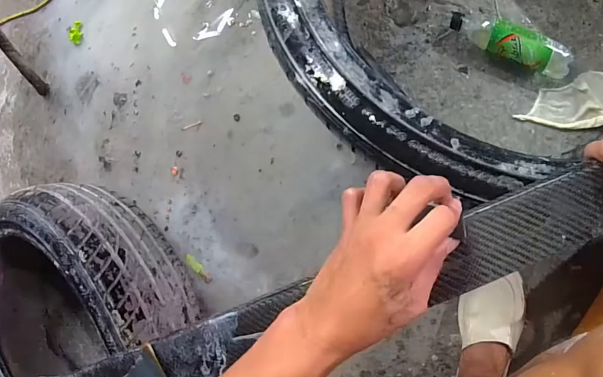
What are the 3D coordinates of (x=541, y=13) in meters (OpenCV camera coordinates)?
(0.375, -0.307, 0.517)

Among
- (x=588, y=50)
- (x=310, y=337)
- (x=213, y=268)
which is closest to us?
(x=310, y=337)

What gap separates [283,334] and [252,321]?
11.1 centimetres

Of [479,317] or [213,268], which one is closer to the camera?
[479,317]

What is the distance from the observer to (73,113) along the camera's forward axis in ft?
2.607

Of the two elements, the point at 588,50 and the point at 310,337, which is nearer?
the point at 310,337

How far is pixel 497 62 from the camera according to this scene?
0.537 m

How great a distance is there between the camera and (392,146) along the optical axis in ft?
1.146

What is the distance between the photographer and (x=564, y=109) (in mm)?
510

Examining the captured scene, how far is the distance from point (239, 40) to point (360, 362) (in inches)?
23.77

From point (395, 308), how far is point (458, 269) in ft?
0.281

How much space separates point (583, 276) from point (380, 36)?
0.511 meters

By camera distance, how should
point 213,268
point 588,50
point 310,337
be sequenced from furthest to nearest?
point 213,268 → point 588,50 → point 310,337

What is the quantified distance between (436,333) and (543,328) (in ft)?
0.616

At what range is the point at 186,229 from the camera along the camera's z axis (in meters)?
0.707

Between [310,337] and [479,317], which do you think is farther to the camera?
[479,317]

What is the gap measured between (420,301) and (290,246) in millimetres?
400

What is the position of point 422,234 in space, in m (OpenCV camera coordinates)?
(0.079, 0.030, 0.248)

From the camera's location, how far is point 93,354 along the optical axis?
832mm

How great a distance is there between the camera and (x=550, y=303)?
1.725 feet

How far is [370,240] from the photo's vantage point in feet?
0.840

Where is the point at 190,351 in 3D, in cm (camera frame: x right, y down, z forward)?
(-12.9, 17.2, 39.6)

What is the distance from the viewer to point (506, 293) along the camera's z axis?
1.694 ft
